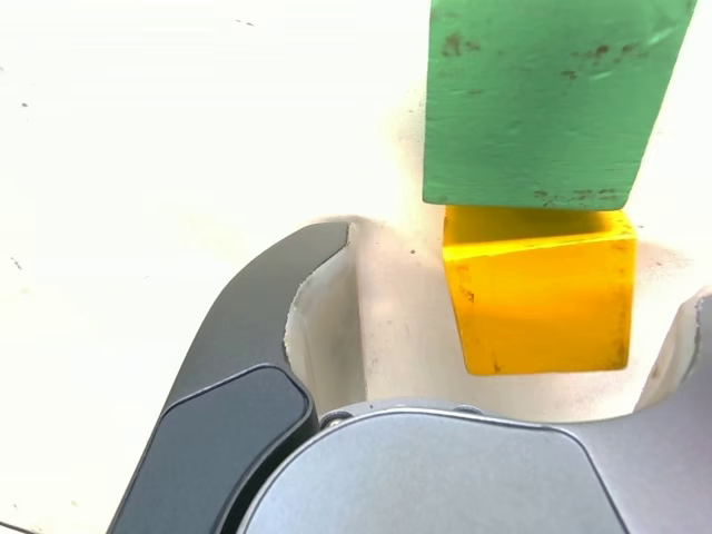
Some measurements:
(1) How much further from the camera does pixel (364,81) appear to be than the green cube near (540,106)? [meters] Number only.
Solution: 0.042
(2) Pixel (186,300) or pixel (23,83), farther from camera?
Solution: pixel (186,300)
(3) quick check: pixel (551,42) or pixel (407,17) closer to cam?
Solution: pixel (551,42)
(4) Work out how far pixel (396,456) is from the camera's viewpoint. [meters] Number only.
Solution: 0.056
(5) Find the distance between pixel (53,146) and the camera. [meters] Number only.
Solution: 0.152
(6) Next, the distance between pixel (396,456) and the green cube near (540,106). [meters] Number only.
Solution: 0.064
